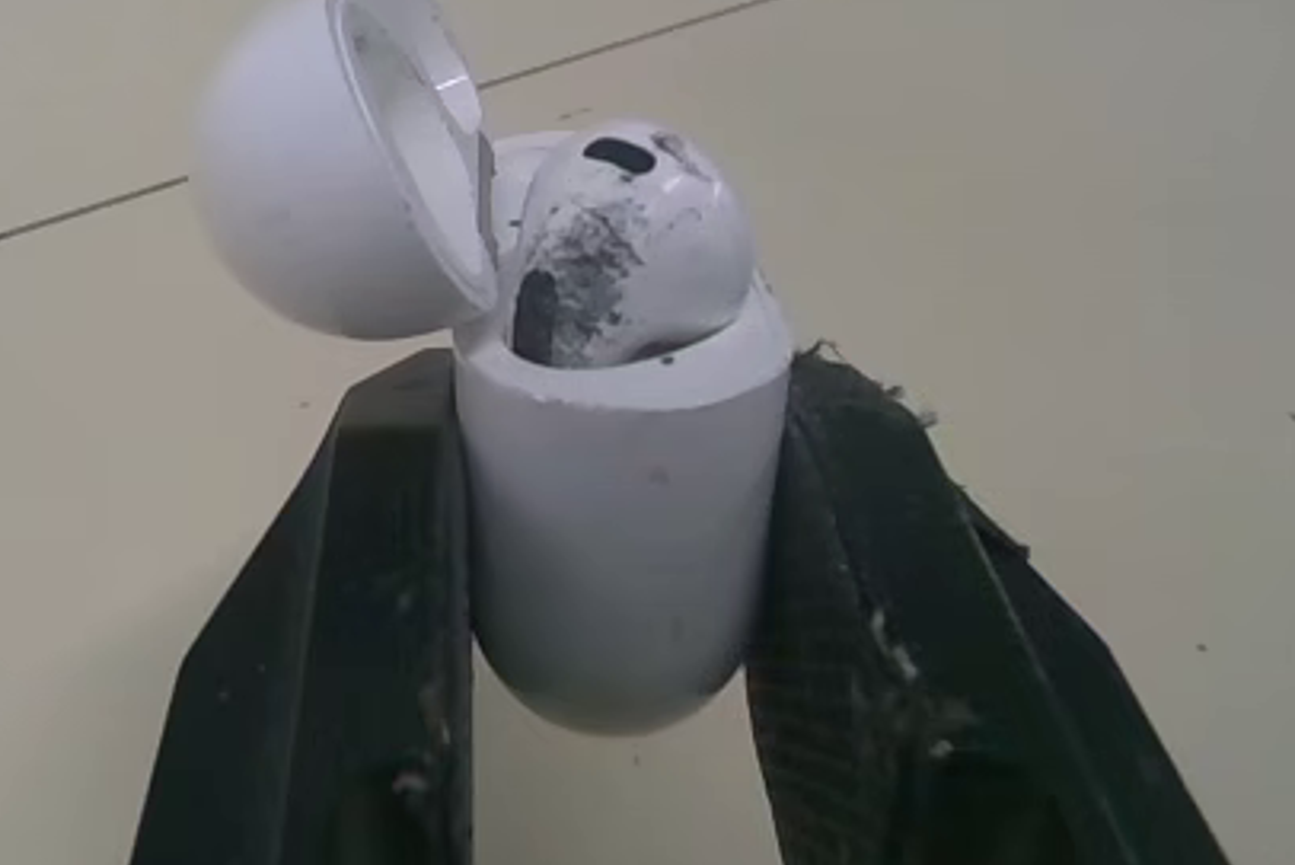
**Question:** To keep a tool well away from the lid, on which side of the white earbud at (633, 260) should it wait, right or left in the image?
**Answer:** right

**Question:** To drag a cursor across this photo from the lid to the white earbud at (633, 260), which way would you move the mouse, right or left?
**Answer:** right

